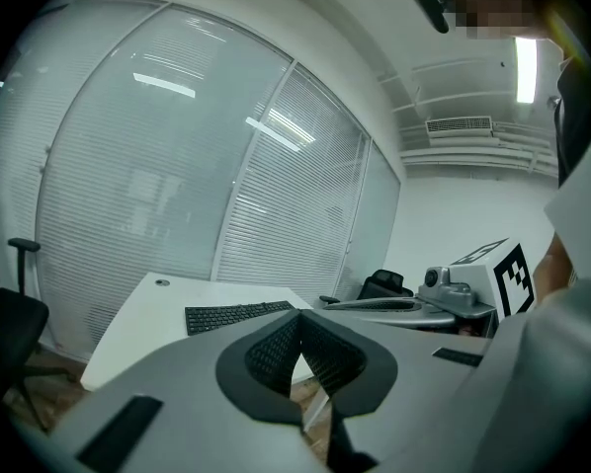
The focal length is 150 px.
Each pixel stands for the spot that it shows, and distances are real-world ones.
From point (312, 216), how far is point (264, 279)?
533 mm

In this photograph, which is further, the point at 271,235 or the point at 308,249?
the point at 308,249

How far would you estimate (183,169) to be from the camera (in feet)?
1.79

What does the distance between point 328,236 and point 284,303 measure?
68.2 centimetres

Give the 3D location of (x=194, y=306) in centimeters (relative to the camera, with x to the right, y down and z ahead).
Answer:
(-35.4, 24.4, 43.4)

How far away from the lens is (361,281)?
159.0cm

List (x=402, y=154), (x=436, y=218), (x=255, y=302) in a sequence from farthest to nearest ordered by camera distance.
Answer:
(x=402, y=154), (x=436, y=218), (x=255, y=302)

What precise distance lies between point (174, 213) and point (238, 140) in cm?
47.4

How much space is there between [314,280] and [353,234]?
565mm

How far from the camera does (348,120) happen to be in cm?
109.9

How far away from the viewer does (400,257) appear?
1.78 metres

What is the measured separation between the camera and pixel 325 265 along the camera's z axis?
3.899 feet

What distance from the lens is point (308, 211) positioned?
1004 mm

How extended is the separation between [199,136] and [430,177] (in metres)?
2.75

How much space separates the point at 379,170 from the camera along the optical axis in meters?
1.49

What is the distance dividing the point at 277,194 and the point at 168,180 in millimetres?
559

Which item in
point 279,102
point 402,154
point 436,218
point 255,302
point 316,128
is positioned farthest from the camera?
point 402,154

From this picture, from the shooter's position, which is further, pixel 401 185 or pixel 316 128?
pixel 401 185

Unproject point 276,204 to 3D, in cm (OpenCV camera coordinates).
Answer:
(-11.3, -18.6, 86.0)

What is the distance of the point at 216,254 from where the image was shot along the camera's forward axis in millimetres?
685

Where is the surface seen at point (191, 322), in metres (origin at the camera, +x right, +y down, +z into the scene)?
(-0.296, 0.243, 0.338)

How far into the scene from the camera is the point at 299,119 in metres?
0.84
